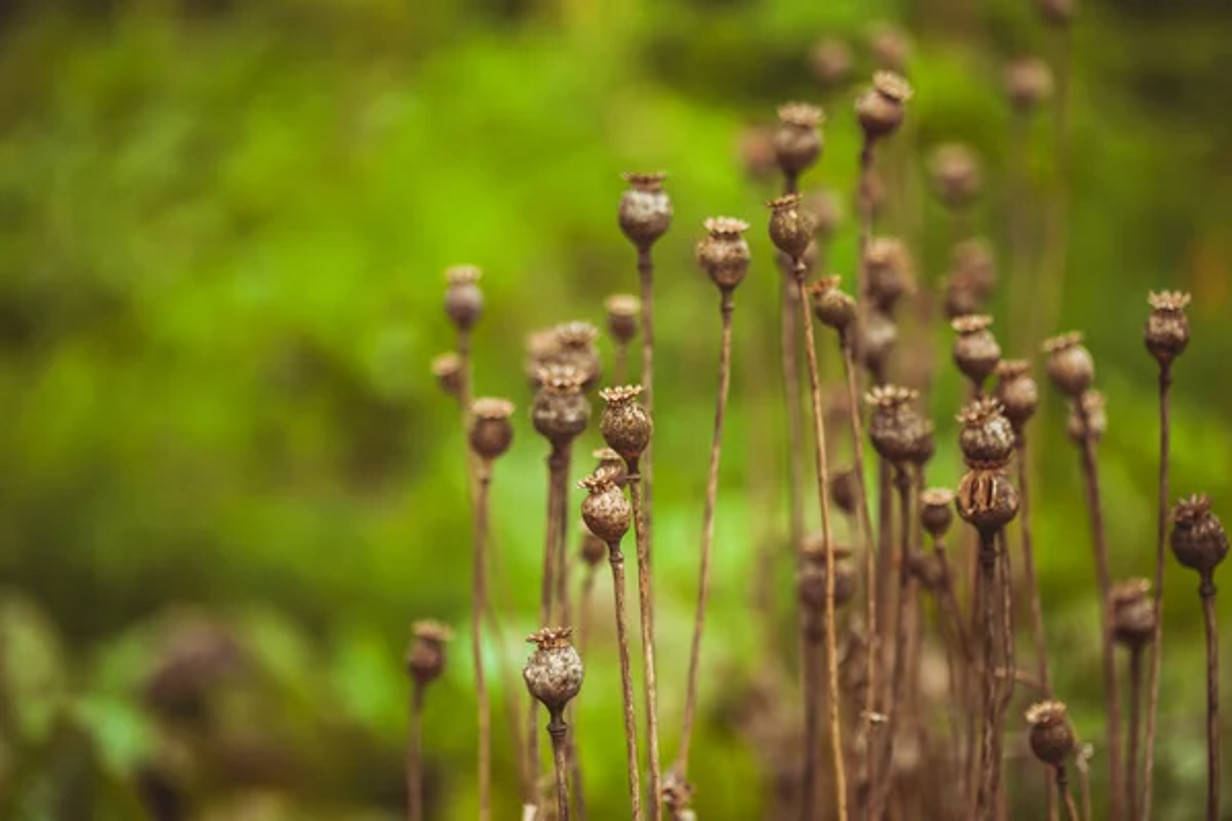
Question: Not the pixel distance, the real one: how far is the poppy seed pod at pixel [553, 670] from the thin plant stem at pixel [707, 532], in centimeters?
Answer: The estimated distance from the thin plant stem at pixel [707, 532] to the poppy seed pod at pixel [553, 670] is 10.4 cm.

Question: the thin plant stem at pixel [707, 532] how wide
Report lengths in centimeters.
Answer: The breadth of the thin plant stem at pixel [707, 532] is about 0.3 cm.

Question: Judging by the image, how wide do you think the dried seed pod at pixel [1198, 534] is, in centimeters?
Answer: A grasp on the dried seed pod at pixel [1198, 534] requires a jaw opening of about 1.6 cm.

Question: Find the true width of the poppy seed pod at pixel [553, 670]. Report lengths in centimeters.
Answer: The breadth of the poppy seed pod at pixel [553, 670] is about 1.6 cm.

